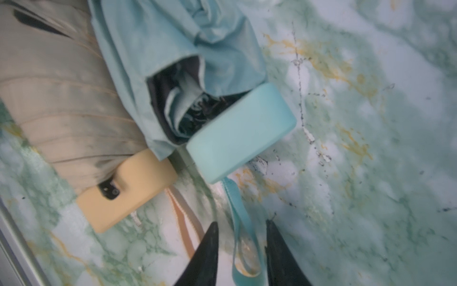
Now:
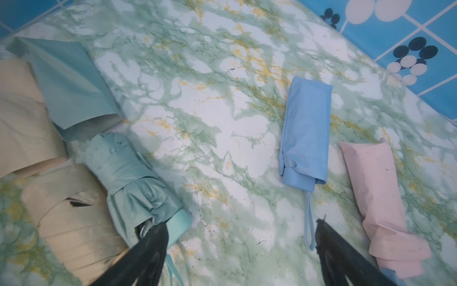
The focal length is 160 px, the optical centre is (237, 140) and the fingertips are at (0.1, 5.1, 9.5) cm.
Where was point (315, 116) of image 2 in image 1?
out of view
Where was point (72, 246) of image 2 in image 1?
[26, 113]
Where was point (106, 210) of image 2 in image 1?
[103, 61]
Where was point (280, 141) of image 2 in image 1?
out of view
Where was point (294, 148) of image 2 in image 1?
out of view
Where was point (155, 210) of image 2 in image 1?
[211, 47]
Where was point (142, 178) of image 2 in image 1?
out of view
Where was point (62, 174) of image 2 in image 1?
out of view
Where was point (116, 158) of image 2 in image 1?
out of view
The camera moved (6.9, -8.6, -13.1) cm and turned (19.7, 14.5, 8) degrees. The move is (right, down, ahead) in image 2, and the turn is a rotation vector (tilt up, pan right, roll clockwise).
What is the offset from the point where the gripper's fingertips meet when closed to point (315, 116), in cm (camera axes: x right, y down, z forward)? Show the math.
In image 1: out of view, so can't triangulate
Depth ≈ 25.6 cm
Right of the camera ≈ 12.6 cm
Down from the camera ≈ -3.5 cm
Offset = (right, down, depth) − fingertips = (12.6, -3.5, 25.6) − (0.1, 5.1, 9.5) = (12.5, -8.6, 16.1) cm
Between the fingers? no
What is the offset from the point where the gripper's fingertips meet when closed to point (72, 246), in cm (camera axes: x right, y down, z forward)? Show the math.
In image 1: (26, 113)
Lens distortion: small
Corrected for the turn = (26, 113) rotated by (-19.7, -14.5, -8) degrees = (-161, 222)
Disparity in x = -161 − 72 = -233 px
Pixels from centre = -161 − 237 = -398 px
Depth = (focal length × move right − pixels from centre × move ahead) ÷ disparity = (160 × 6.9 − (-398) × (-13.1)) ÷ (-233) = (1104 − 5213.8) ÷ (-233) = -4109.8 ÷ (-233) = 17.6 cm
Right of the camera ≈ -18.2 cm
Down from the camera ≈ 10.9 cm
Offset = (right, down, depth) − fingertips = (-18.2, 10.9, 17.6) − (0.1, 5.1, 9.5) = (-18.3, 5.8, 8.1) cm
Between the fingers? no
